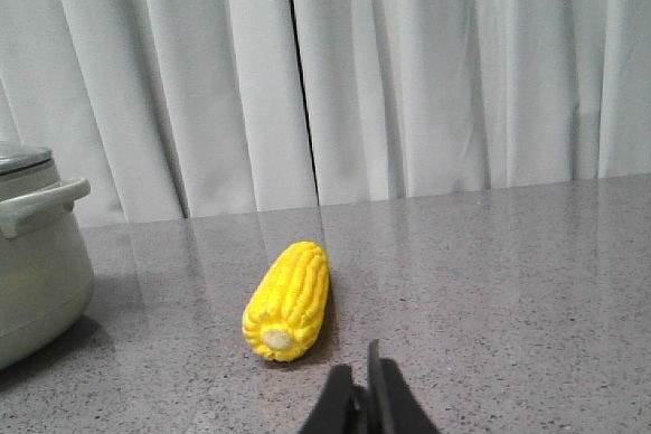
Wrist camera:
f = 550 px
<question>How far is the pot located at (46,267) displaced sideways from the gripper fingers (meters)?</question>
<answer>Left by 0.225 m.</answer>
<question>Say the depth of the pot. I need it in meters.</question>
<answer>0.397 m.</answer>
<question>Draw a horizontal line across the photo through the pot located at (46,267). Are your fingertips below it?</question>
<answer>Yes.</answer>
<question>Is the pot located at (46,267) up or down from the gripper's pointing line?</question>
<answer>Down.</answer>
